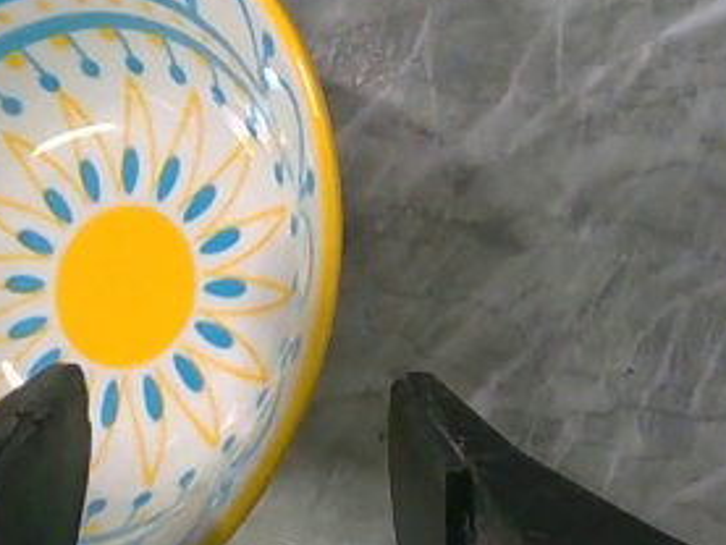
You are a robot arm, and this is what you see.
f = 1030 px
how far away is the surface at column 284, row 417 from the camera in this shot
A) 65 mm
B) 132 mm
B)
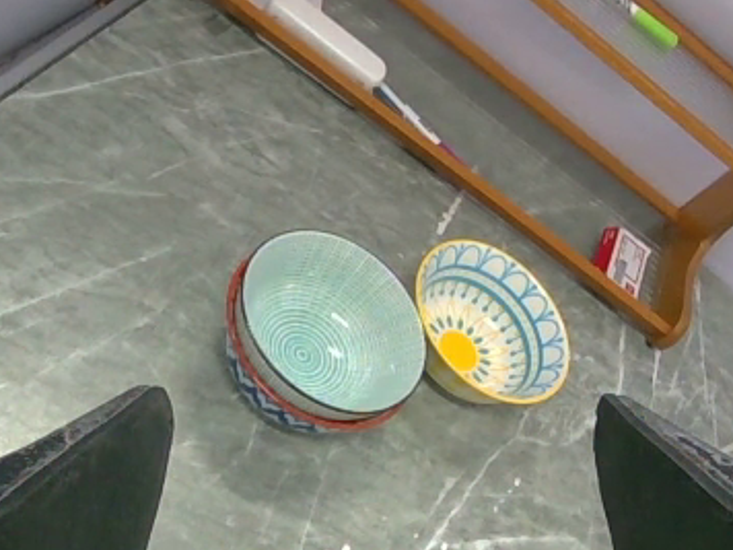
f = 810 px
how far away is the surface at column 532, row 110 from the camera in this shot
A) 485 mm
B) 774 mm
B)
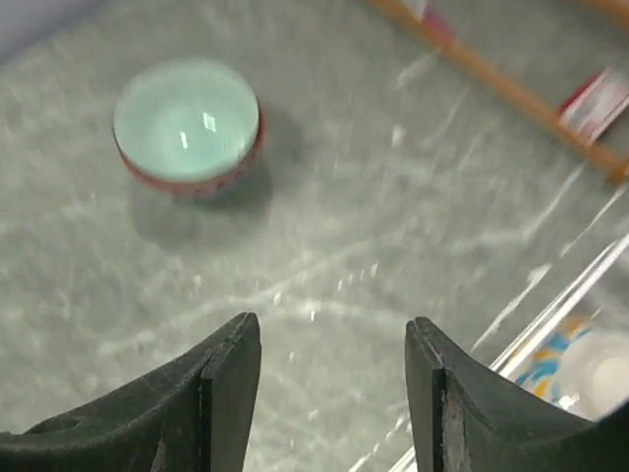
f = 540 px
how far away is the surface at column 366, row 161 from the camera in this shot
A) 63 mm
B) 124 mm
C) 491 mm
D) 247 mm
C)
